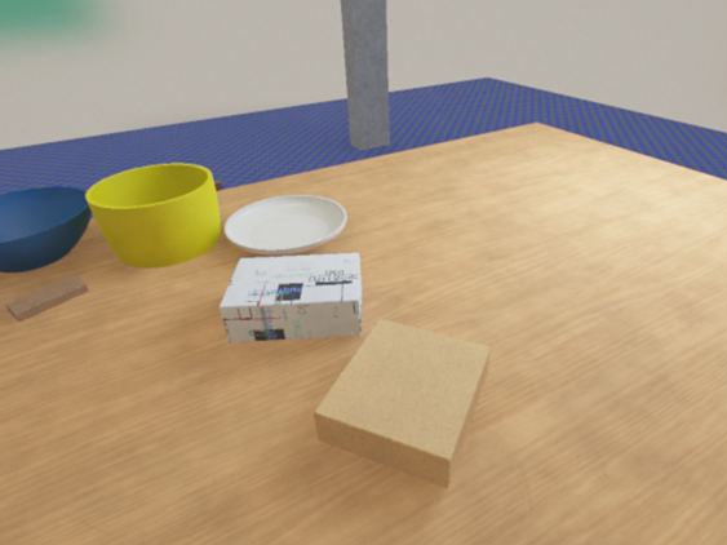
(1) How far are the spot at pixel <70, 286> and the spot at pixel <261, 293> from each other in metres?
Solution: 0.258 meters
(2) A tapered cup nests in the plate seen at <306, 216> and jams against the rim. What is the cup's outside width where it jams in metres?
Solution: 0.163 meters
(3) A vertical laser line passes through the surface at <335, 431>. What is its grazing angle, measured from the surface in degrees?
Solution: 0°
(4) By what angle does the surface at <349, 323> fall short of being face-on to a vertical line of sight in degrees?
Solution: 90°
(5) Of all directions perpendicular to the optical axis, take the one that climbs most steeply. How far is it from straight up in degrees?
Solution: 33°
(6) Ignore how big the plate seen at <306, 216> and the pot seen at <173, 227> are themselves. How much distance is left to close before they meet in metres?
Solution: 0.008 meters
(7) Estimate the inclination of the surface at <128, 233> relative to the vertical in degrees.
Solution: 3°
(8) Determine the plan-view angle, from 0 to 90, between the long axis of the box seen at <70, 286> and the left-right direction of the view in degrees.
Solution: 49°
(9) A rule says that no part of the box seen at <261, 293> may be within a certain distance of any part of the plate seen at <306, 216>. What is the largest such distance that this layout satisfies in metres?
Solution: 0.058 meters
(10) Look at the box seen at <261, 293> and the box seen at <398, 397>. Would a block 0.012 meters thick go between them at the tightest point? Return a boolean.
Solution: True
